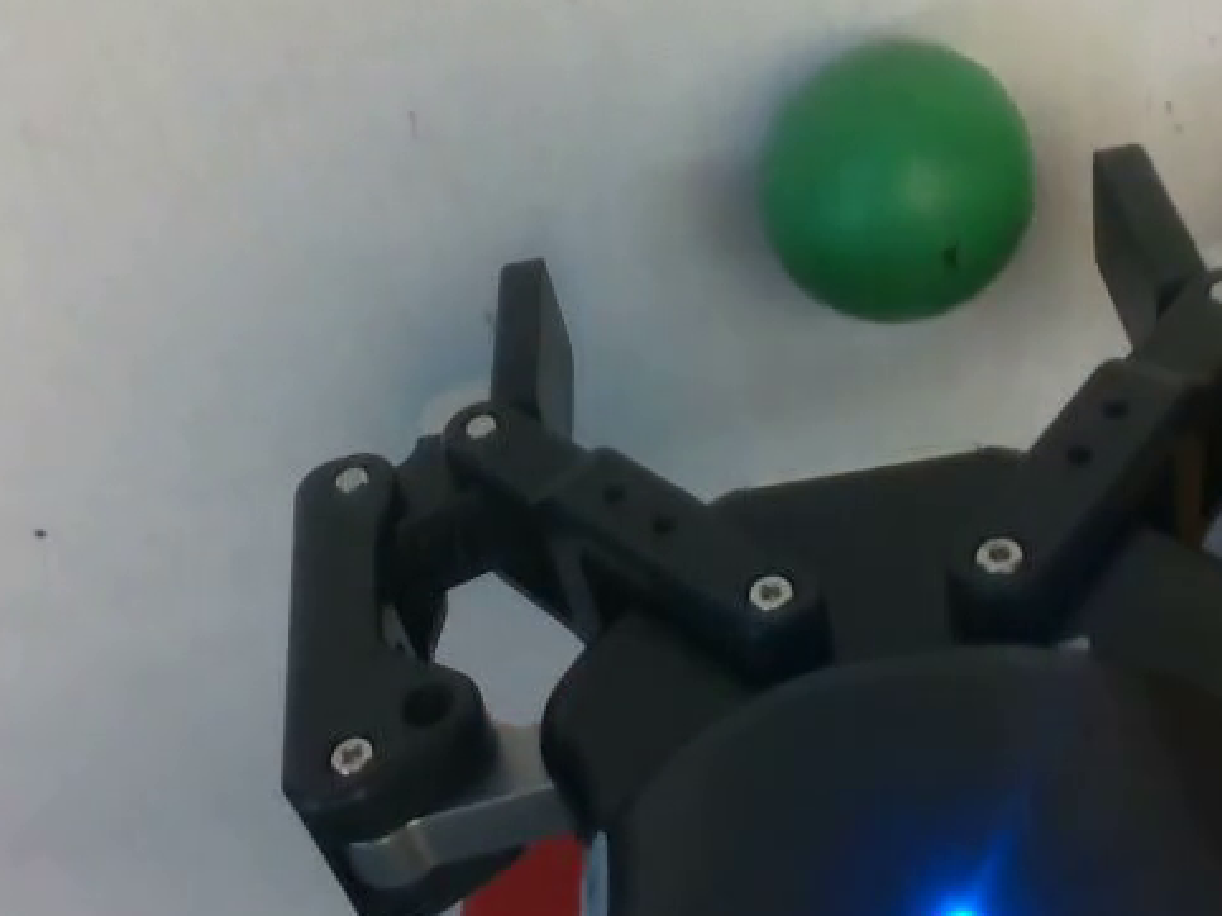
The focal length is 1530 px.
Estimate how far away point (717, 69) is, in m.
0.258
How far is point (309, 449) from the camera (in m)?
0.312
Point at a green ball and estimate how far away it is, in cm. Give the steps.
Pixel: (899, 180)
Edge pixels: (780, 259), (1014, 103)
Size in pixels = √((1014 − 780)² + (259 − 103)²) = 281 px
Actual size ≈ 4.2 cm
Distance = focal length × actual size ÷ size in pixels = 1530 × 4.2 ÷ 281 = 22.9 cm
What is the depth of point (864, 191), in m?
0.229
